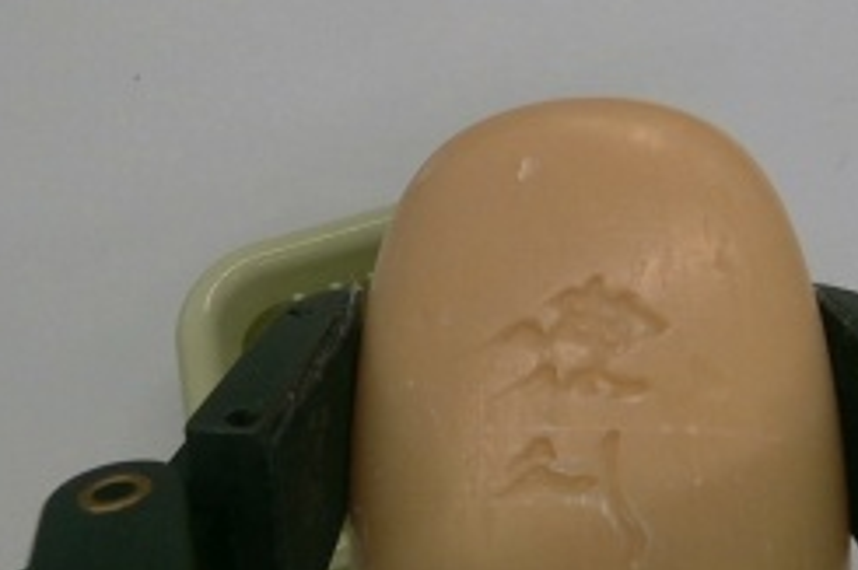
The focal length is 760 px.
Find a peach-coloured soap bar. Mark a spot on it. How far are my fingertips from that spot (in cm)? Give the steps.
Where the fingertips would meet: at (570, 341), depth ≈ 11.2 cm
Peach-coloured soap bar: at (600, 498), depth ≈ 6.8 cm
Ahead = object depth - fingertip depth = 6.8 - 11.2 = -4.4 cm
Right of the fingertips ≈ -0.1 cm
Down from the fingertips ≈ 1.2 cm
Distance = √(ahead² + right² + down²) = √((-4.4)² + (-0.1)² + 1.2²) = 4.6 cm
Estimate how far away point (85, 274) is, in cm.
19.9
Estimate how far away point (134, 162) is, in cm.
21.8
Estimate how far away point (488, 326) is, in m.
0.075
